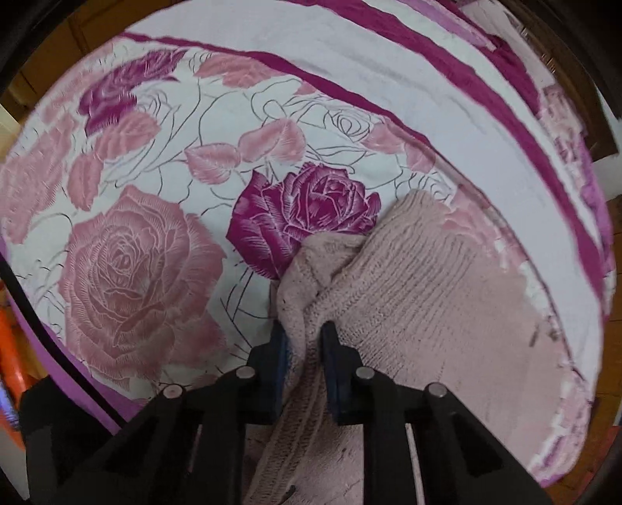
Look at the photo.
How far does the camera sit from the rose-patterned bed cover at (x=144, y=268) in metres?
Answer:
about 0.112 metres
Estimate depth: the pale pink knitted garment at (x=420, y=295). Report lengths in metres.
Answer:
about 0.138 metres
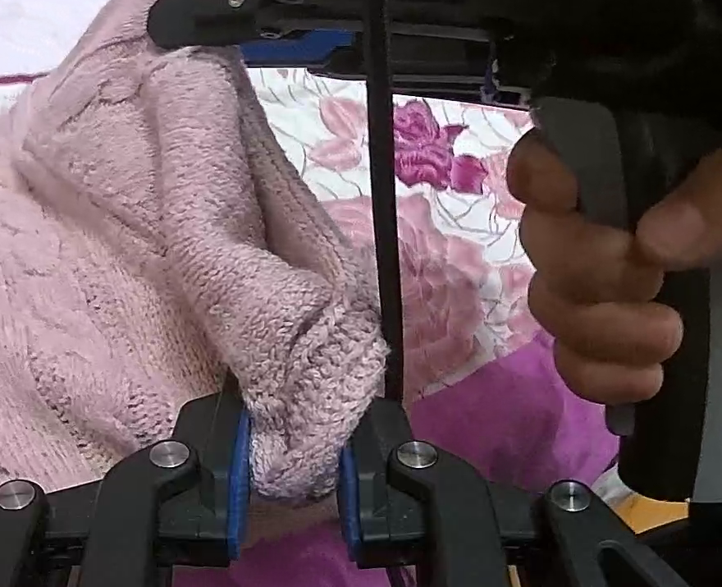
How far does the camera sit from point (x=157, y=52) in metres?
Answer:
about 0.128 metres
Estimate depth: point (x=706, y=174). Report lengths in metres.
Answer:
about 0.094 metres
